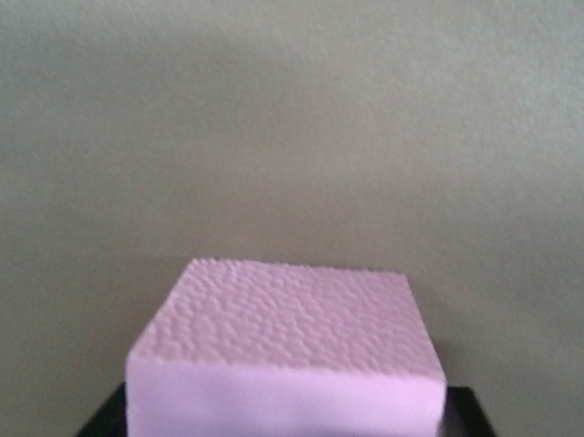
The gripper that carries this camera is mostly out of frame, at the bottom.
Camera frame vertical offset sign from the gripper's centerline for the pink block @ (285,382)	Up.
the pink block @ (285,382) camera distance	0.100 m.
